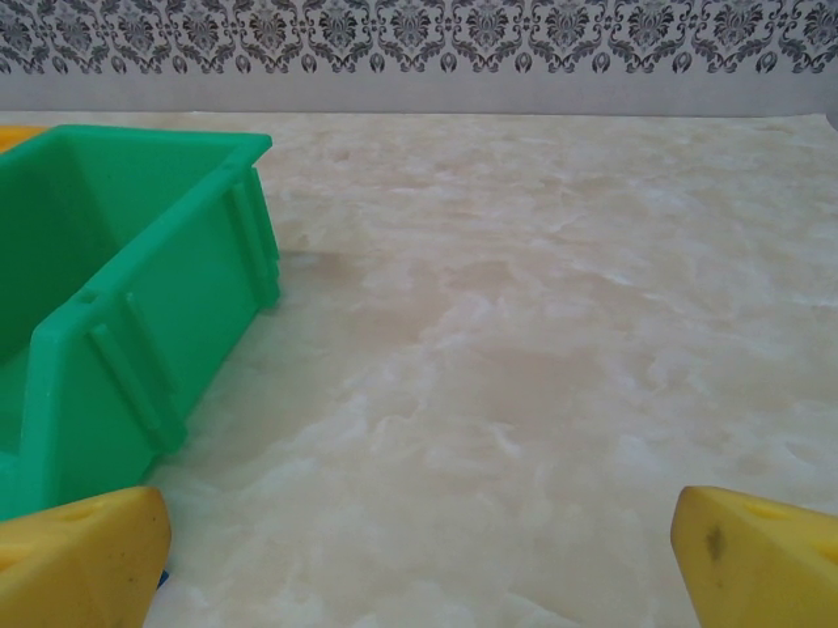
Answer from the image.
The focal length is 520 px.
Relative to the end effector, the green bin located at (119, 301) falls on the left.
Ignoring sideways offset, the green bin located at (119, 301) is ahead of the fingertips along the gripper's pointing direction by 76 mm.
